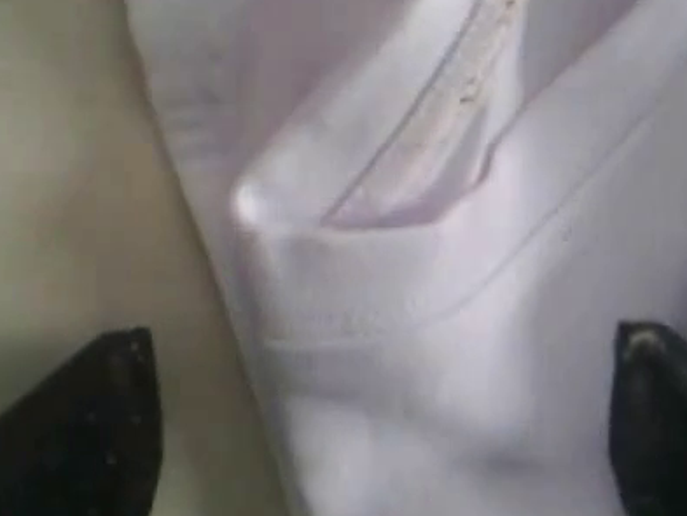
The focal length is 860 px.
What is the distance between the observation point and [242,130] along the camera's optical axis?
0.424ft

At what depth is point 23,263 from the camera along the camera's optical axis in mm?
128

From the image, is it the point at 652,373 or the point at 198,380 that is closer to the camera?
the point at 652,373

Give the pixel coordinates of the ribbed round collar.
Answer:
(490, 112)

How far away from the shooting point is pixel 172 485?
0.457 ft

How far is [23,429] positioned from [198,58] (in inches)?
2.42

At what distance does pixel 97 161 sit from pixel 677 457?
0.089 metres

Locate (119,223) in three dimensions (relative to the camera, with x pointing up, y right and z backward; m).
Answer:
(0.005, -0.034, -0.133)

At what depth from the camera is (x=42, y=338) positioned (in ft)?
0.426

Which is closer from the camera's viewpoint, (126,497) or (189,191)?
(126,497)

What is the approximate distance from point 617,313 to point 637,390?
0.140 ft

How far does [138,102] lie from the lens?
133mm

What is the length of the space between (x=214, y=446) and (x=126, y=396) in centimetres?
3.6

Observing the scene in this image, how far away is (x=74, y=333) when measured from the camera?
0.432 feet

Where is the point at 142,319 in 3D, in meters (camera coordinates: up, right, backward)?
(-0.009, -0.031, -0.136)

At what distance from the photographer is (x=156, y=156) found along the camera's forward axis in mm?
135

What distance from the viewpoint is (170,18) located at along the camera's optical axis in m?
0.128
